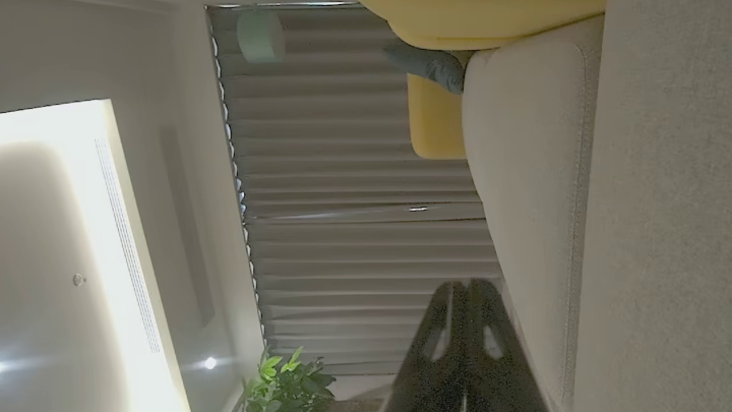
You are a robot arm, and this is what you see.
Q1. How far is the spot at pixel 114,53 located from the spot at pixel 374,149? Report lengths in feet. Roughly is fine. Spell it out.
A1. Six feet

